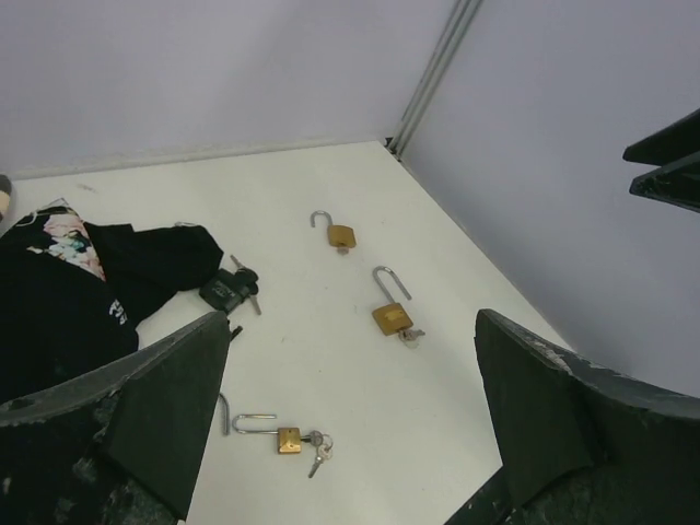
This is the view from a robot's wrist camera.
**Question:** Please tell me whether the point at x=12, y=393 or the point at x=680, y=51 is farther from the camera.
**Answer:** The point at x=680, y=51.

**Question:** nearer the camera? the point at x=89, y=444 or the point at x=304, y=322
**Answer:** The point at x=89, y=444.

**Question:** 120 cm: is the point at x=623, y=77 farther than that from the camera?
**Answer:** No.

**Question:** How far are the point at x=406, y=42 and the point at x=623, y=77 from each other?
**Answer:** 40.5 cm.

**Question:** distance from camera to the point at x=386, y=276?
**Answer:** 76.3 cm.

